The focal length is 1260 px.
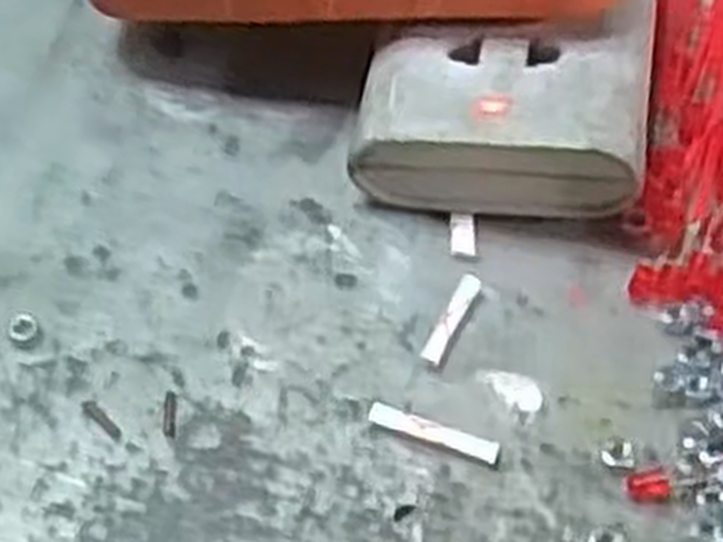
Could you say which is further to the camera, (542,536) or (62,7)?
(62,7)

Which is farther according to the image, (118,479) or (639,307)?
(639,307)

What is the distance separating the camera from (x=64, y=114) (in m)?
0.306

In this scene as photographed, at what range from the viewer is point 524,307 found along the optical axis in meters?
0.284

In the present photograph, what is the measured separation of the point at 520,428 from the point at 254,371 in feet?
0.190

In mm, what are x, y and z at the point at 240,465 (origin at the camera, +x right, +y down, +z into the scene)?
(-25, 41, 261)

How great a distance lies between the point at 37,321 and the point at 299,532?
0.075 meters

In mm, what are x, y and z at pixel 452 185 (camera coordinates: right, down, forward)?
(20, -19, 284)

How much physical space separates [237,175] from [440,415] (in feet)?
0.254

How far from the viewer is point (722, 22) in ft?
1.055

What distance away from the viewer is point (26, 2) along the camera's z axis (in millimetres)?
326

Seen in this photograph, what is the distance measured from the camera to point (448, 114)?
275 mm

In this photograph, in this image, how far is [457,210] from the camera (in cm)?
29.1

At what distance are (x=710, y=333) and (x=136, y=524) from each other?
0.129 meters

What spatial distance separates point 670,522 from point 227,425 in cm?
9.2

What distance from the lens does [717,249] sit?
0.936ft

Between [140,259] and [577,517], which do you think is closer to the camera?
[577,517]

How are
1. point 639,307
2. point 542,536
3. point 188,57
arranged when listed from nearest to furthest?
point 542,536, point 639,307, point 188,57

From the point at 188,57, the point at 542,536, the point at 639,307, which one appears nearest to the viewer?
the point at 542,536

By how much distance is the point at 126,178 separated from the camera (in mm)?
298

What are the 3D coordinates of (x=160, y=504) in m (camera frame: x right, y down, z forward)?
(-0.041, 0.048, 0.256)

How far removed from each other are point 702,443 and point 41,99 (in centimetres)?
17.3

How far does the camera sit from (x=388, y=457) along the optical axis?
0.863 feet
